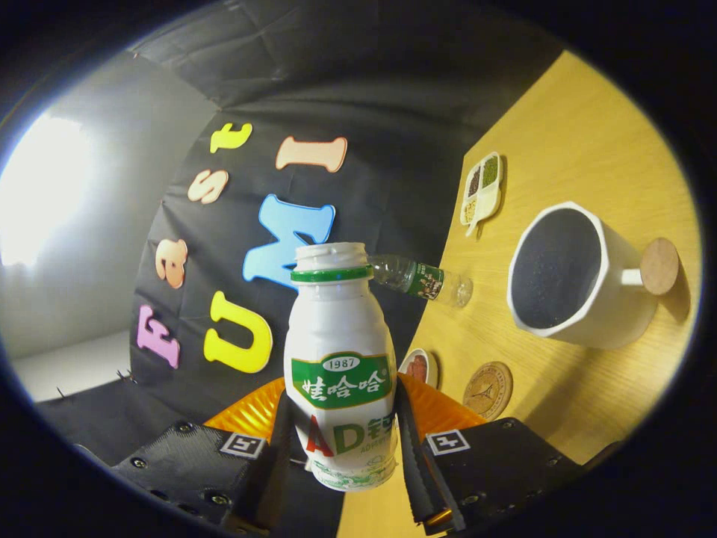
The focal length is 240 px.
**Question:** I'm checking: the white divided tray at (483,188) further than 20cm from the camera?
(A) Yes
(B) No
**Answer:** A

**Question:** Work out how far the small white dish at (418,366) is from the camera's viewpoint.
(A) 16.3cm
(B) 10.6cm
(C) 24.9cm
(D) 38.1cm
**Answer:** D

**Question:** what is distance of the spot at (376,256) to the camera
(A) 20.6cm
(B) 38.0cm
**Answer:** B

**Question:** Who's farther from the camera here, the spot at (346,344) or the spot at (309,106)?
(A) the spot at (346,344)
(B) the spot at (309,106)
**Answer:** B

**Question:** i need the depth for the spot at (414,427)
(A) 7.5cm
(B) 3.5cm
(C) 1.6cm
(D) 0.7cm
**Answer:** A

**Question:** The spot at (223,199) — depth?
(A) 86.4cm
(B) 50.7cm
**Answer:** A

